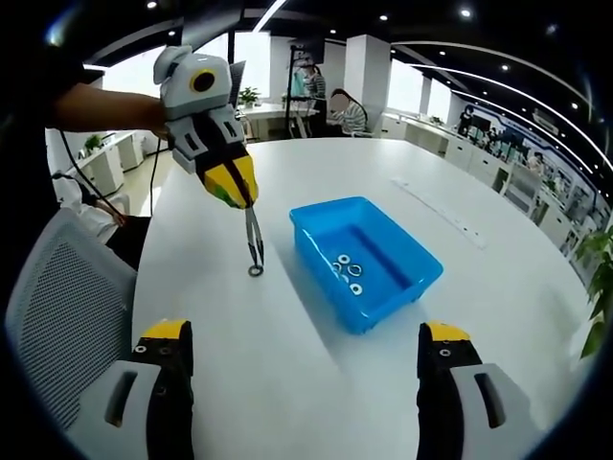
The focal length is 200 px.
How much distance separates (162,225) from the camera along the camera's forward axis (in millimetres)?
304

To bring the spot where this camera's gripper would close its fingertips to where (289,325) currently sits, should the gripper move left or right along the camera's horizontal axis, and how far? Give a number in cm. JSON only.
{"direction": "left", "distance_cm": 2.2}

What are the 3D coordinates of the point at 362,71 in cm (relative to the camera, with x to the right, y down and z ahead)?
(109.2, -325.0, 296.5)

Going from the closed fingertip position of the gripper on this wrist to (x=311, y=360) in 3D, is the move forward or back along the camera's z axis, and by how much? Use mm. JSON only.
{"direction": "forward", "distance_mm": 38}

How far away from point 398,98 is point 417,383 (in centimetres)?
549.7

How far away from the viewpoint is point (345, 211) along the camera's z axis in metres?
0.30

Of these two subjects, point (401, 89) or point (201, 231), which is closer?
point (201, 231)

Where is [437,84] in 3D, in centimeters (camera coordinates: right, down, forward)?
(373.8, -431.5, 372.1)

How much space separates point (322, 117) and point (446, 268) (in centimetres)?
244.3

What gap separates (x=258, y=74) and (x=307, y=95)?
2610 millimetres

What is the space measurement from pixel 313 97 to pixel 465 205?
5.945 ft

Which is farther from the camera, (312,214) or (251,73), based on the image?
(251,73)

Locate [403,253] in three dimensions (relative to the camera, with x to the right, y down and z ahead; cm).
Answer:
(12.3, 2.5, 23.9)

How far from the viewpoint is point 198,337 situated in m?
0.17

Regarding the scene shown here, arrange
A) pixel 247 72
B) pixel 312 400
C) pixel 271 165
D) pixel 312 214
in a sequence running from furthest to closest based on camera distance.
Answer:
1. pixel 247 72
2. pixel 271 165
3. pixel 312 214
4. pixel 312 400

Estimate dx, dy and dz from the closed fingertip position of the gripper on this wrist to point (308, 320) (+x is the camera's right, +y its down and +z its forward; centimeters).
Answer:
(-0.3, 2.8, 7.2)

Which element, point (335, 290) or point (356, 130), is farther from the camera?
point (356, 130)

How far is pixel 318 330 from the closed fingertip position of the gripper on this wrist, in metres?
0.07

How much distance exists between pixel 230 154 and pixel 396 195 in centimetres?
37.9

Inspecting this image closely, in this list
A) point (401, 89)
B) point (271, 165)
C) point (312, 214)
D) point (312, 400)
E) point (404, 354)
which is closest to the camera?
point (312, 400)

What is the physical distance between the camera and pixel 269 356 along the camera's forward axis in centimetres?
16.4

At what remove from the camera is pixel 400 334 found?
0.600ft

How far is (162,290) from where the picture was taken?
0.20m

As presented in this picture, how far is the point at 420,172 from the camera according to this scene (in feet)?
1.90

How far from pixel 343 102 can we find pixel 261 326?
235.1 centimetres

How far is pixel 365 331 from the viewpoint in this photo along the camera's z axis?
0.18 m

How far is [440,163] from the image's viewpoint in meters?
0.74
